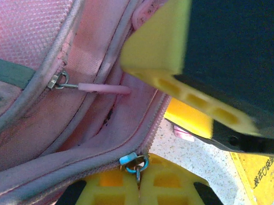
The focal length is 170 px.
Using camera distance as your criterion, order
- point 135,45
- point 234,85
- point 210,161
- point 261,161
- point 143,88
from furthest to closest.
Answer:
point 261,161, point 210,161, point 143,88, point 135,45, point 234,85

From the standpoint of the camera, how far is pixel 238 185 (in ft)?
0.917

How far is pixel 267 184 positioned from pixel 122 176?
1.140 ft

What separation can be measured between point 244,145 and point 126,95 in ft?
0.256

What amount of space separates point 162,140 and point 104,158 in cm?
15.9

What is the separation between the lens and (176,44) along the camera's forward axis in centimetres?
4.9

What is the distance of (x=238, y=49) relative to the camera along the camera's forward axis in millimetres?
46

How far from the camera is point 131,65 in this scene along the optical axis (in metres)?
0.065

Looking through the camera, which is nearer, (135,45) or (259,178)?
(135,45)

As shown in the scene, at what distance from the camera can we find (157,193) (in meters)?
0.057

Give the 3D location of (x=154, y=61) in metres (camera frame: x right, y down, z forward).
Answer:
(0.006, -0.013, 0.054)

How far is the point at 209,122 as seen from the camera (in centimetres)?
11.1

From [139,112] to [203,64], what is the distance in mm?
44

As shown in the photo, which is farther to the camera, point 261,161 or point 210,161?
point 261,161

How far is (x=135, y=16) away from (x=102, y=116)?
6.1 centimetres

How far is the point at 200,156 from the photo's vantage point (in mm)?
246

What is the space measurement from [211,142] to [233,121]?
0.215 ft

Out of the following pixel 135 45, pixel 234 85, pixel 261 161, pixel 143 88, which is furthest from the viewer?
pixel 261 161

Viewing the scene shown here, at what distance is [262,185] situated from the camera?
0.945ft

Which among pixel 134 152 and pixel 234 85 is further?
pixel 134 152

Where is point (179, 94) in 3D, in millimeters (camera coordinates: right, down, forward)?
(15, -3, 59)

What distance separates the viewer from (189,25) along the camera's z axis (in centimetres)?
5.0

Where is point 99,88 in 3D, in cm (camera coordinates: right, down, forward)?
(-1.9, -0.7, 8.7)
